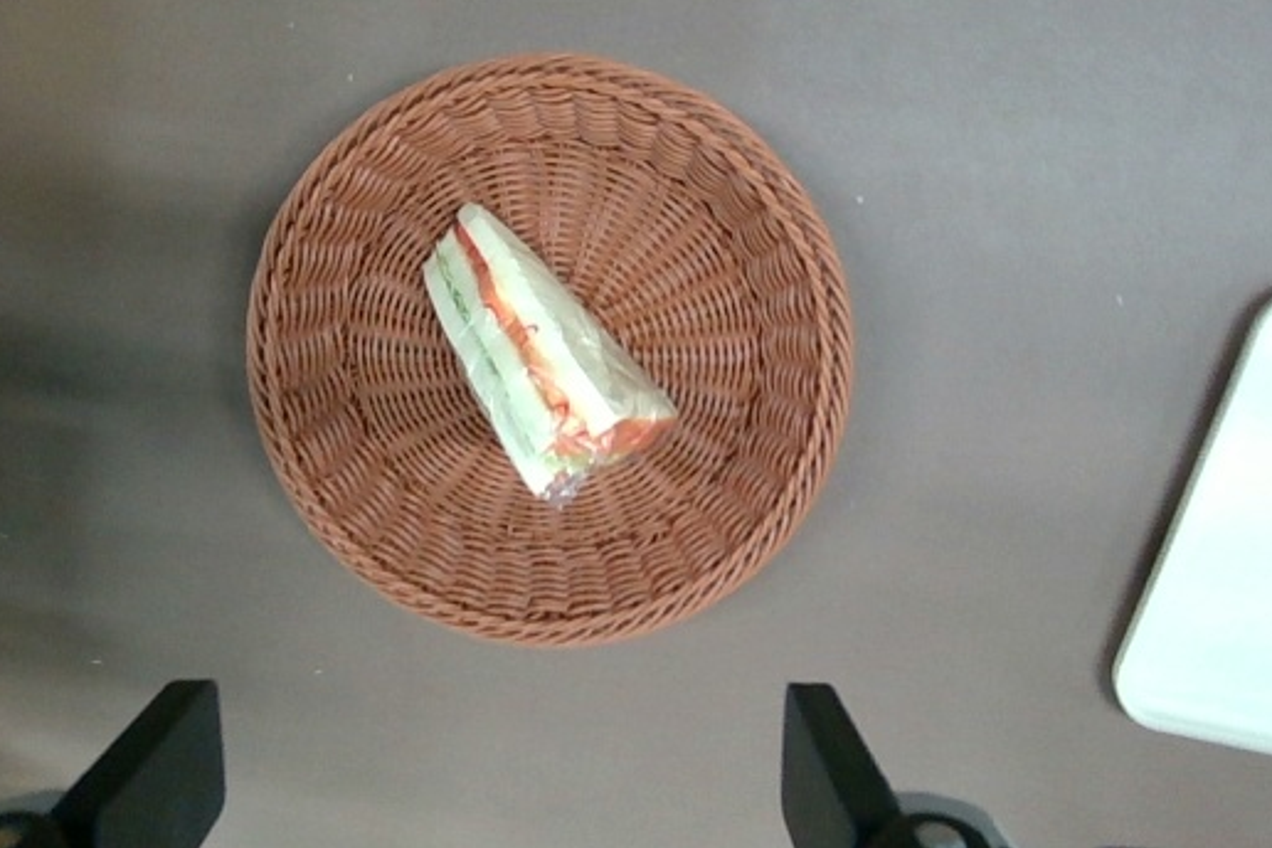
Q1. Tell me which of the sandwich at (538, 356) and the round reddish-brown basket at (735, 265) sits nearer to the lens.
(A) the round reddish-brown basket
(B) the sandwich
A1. (B) the sandwich

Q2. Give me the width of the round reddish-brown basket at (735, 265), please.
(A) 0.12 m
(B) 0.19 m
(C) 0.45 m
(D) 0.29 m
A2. (D) 0.29 m

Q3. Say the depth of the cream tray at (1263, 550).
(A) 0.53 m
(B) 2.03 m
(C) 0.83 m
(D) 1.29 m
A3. (A) 0.53 m

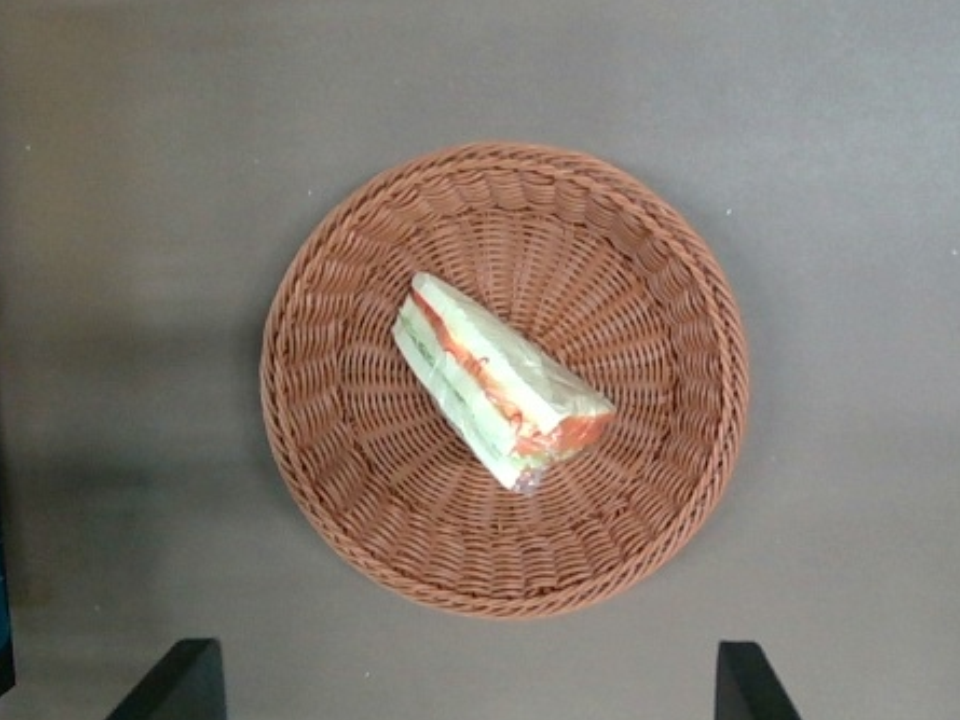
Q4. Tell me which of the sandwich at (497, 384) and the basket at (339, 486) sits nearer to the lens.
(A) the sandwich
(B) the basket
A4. (A) the sandwich

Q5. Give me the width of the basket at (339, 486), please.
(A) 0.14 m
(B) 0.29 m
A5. (B) 0.29 m

